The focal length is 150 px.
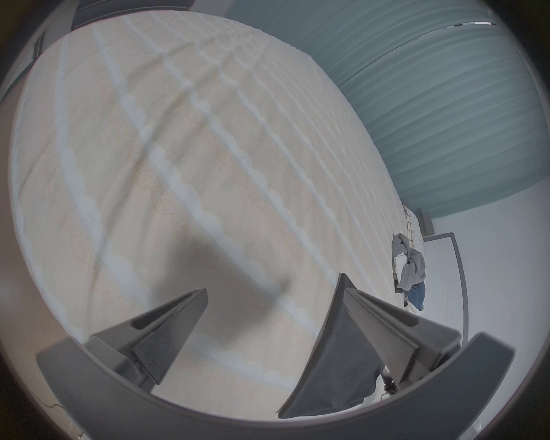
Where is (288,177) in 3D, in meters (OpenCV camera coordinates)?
(0.020, -0.057, 0.194)

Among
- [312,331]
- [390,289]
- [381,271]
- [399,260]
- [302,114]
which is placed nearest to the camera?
[312,331]

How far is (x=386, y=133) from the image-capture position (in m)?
1.023

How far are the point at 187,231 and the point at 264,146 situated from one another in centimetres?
13.9

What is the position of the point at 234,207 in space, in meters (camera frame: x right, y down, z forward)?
(-0.037, -0.012, 0.137)

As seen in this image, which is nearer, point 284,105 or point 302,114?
point 284,105

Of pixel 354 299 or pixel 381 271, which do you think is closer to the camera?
pixel 354 299

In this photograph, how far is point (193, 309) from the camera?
2.87 inches

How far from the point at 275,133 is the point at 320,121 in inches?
8.26

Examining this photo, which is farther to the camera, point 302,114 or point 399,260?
point 399,260

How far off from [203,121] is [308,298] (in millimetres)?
237

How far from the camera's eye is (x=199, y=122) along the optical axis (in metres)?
0.131

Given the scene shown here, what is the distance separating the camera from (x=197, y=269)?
0.105 metres

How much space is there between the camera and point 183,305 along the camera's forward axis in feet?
0.211

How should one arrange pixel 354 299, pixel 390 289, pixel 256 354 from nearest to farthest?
pixel 354 299, pixel 256 354, pixel 390 289

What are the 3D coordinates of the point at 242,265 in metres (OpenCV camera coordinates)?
(-0.028, 0.041, 0.128)

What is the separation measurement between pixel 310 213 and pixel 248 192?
0.095 meters

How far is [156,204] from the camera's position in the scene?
96mm

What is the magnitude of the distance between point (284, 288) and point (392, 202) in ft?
2.984

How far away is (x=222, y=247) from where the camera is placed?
4.79 inches

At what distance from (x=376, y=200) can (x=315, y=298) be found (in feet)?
1.475

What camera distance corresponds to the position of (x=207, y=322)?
9.7 centimetres

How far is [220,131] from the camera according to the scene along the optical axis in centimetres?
14.5
